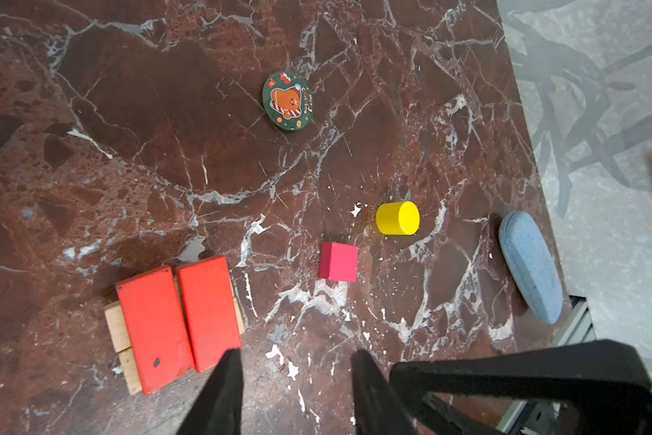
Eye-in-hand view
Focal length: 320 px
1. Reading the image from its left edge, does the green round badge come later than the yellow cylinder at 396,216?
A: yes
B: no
B
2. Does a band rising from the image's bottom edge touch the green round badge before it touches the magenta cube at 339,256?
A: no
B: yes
A
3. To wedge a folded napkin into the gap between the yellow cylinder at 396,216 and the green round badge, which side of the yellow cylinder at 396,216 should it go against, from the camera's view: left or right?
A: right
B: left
B
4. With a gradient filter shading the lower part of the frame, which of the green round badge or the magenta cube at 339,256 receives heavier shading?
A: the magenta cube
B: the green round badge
A
